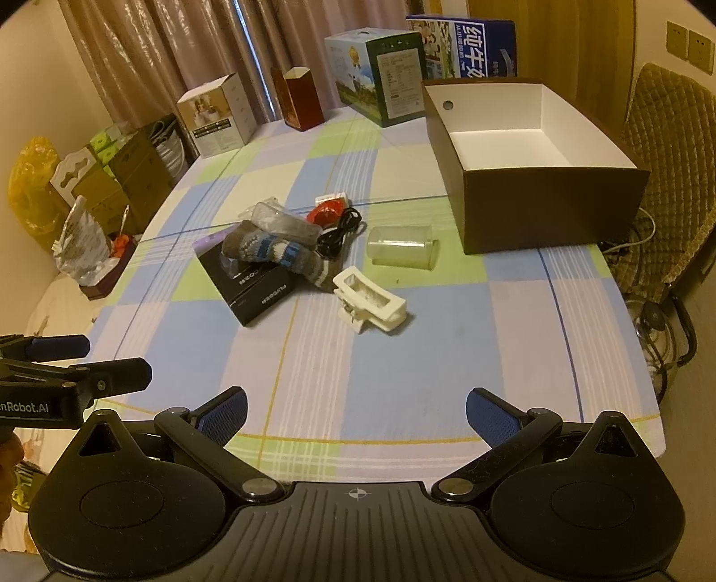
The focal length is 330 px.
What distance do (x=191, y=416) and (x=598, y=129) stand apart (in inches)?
21.91

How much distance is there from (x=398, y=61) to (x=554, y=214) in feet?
1.51

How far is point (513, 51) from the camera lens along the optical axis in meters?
0.48

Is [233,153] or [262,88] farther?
[262,88]

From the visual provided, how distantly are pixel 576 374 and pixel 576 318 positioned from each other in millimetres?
68

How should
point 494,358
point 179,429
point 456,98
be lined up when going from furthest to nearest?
point 456,98 > point 494,358 > point 179,429

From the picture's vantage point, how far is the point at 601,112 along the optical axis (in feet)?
2.13

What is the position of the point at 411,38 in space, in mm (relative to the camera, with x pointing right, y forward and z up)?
(108, 498, 539)

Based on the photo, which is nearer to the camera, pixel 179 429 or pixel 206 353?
pixel 179 429

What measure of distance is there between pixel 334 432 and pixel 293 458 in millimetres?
45

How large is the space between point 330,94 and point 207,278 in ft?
4.57

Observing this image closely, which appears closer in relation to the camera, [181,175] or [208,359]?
[208,359]

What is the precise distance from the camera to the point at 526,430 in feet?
0.25

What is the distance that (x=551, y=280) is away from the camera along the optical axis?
33.7cm

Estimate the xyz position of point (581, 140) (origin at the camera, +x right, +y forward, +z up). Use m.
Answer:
(0.360, 0.398, 0.272)

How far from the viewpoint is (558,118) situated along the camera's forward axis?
44.8cm

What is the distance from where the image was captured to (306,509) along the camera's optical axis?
5.1 cm

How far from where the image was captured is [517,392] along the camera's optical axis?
0.900ft

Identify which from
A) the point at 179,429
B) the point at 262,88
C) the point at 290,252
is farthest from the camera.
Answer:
the point at 262,88

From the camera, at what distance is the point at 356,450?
27.6 cm

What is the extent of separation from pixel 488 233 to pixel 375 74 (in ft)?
1.43

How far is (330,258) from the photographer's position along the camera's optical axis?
16.00 inches

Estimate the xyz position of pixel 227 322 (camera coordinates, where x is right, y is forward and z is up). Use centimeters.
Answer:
(-16.4, 40.2, -1.5)
